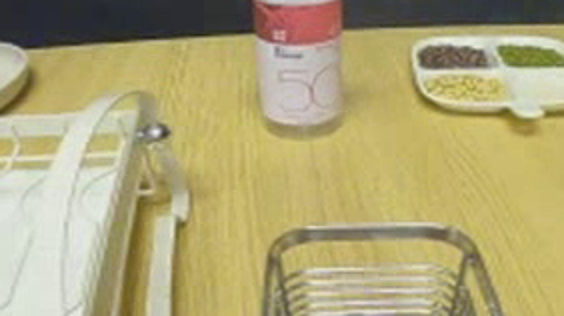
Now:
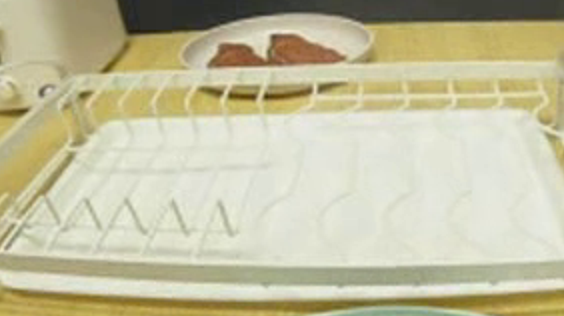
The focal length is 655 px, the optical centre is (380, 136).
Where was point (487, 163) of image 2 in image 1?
[58, 242]
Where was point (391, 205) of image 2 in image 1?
out of view
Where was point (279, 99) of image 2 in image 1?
out of view
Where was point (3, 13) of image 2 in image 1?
out of view
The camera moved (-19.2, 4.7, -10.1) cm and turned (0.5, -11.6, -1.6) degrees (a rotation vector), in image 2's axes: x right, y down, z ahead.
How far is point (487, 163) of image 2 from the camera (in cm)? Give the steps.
In image 1: (58, 242)
Lens distortion: too large to triangulate
Estimated depth ≈ 47.1 cm
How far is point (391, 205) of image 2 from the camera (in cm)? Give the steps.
In image 1: out of view, so can't triangulate
Estimated depth ≈ 43.1 cm
